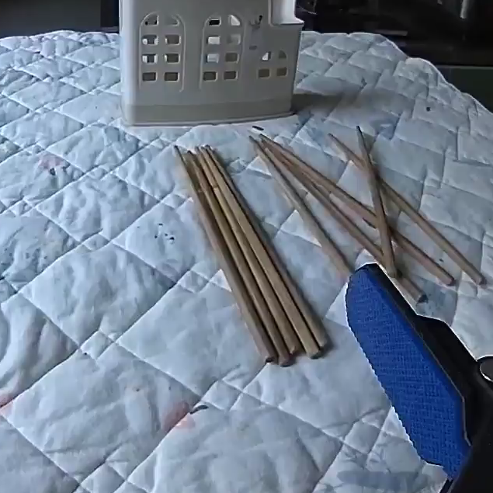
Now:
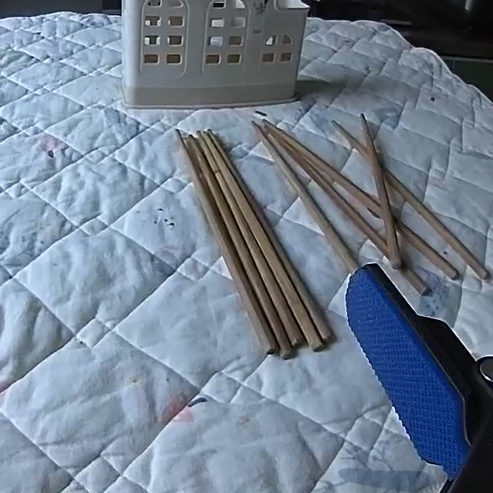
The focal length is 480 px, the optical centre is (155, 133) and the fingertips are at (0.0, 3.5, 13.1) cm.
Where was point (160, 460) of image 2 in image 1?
[163, 466]
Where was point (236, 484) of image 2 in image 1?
[238, 487]
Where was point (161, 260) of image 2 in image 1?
[161, 273]
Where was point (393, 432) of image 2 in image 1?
[390, 435]
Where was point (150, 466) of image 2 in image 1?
[153, 471]
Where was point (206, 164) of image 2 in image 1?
[205, 180]
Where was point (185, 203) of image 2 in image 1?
[184, 217]
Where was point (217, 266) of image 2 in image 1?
[216, 278]
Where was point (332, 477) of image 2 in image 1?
[331, 480]
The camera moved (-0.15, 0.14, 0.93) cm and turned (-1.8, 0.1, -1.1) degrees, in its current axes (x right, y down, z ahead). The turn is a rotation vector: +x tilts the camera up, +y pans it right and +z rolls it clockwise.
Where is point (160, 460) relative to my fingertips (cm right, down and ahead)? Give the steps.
Match in image 1: (163, 466)
Lens distortion: too large to triangulate
Depth by eye ≈ 18.0 cm
Right of the camera ≈ 0.2 cm
Down from the camera ≈ 14.8 cm
From the fingertips = (right, down, depth) − fingertips = (0.2, 14.8, 18.0) − (0.0, 3.5, 13.1) = (0.2, 11.3, 4.9) cm
Between the fingers? no
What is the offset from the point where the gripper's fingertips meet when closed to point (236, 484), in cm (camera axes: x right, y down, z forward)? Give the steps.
Match in image 1: (238, 487)
Lens distortion: too large to triangulate
Depth by eye ≈ 16.7 cm
Right of the camera ≈ 3.5 cm
Down from the camera ≈ 15.4 cm
From the fingertips = (right, down, depth) − fingertips = (3.5, 15.4, 16.7) − (0.0, 3.5, 13.1) = (3.5, 11.9, 3.6) cm
Between the fingers? no
